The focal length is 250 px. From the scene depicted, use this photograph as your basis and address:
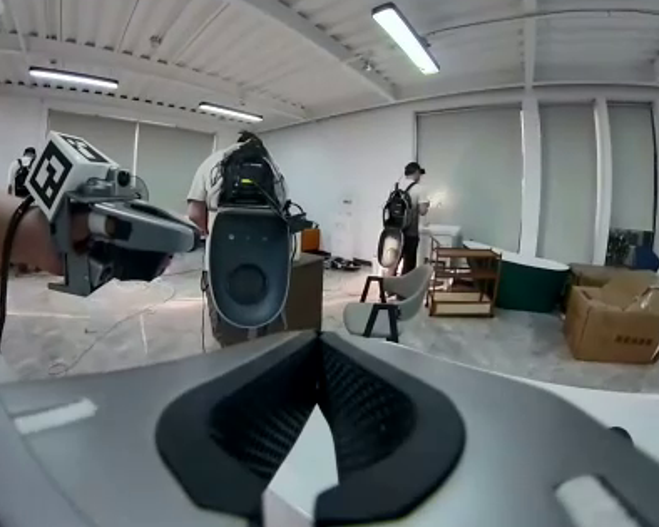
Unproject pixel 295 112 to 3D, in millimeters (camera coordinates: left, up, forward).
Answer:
(663, 2901, 4292)

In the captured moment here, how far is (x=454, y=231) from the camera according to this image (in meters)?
3.162

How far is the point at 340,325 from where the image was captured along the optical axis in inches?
98.37

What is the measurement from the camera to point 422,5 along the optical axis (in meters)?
1.428

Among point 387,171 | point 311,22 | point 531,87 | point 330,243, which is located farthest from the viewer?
point 330,243

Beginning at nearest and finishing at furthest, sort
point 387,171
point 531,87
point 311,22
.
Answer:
point 311,22
point 531,87
point 387,171

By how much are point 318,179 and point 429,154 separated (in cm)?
217.1

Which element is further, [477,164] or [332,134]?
[332,134]

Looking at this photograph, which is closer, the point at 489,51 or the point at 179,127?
the point at 489,51

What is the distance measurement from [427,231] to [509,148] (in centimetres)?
168.0

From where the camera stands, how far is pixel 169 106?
402.6 centimetres

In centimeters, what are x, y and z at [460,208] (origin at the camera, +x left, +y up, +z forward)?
(-194.5, 75.5, 343.6)

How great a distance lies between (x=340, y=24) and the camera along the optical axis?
5.864ft

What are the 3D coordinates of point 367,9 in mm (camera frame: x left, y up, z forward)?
(-372, 2237, 1545)

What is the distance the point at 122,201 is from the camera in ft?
0.728

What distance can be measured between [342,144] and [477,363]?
13.137ft

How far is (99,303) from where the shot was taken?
219.9 cm

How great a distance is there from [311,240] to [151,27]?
164.73 inches

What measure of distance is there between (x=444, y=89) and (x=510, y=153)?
1.304 meters

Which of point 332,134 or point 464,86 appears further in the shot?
point 332,134

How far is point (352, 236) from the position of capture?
14.748 ft

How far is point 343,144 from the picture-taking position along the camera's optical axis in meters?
4.288

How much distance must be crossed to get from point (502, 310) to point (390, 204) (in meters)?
1.769
